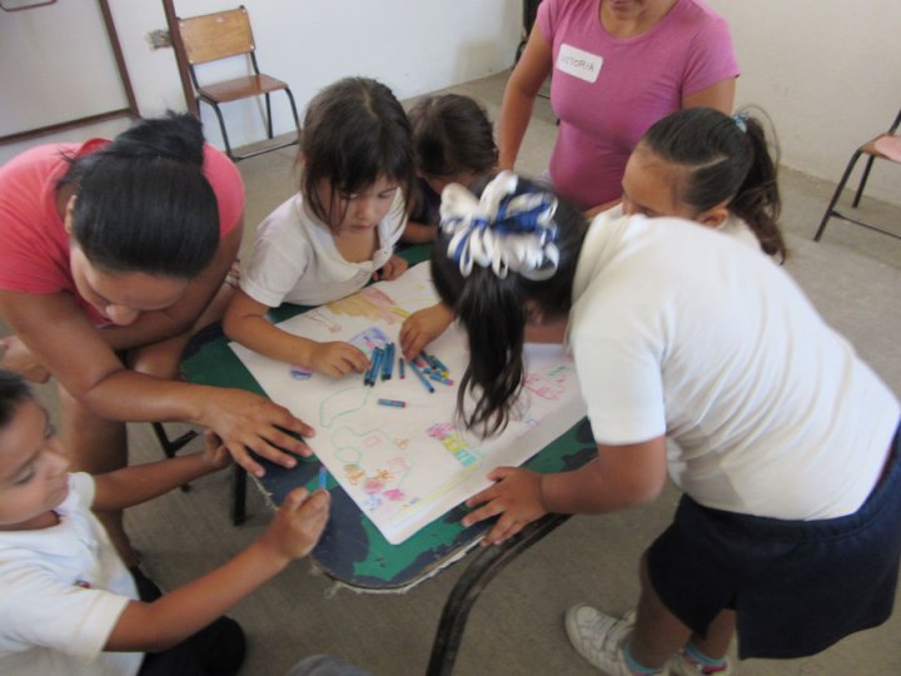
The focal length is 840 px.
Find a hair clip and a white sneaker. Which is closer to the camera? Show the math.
Hair clip: pixel (501, 229), depth ≈ 76.0 cm
White sneaker: pixel (600, 637), depth ≈ 122.0 cm
Depths: 76.0 < 122.0
Closer to the camera: hair clip
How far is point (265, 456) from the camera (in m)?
0.921
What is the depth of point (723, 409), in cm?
81.4
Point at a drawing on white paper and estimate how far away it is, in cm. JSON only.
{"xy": [422, 428], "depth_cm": 96.3}
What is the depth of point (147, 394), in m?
1.013
